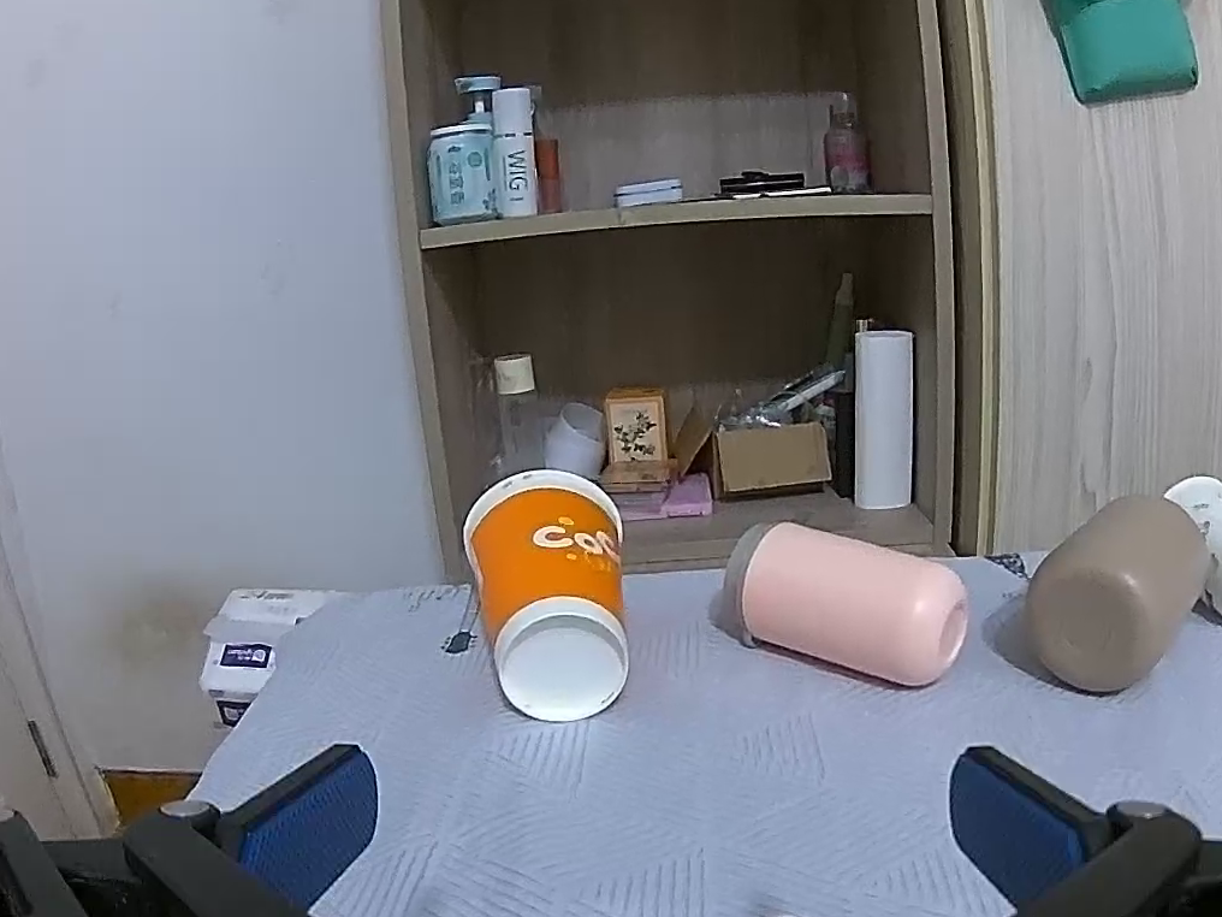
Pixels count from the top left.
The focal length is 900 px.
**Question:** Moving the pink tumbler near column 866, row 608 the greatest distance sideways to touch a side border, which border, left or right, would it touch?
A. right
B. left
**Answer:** B

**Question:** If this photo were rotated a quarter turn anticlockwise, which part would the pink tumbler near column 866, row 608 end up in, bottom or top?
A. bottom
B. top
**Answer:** B

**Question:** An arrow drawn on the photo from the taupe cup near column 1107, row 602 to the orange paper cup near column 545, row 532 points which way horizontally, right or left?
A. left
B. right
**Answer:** A

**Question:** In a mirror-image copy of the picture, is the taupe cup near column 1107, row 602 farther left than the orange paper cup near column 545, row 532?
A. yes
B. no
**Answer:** A

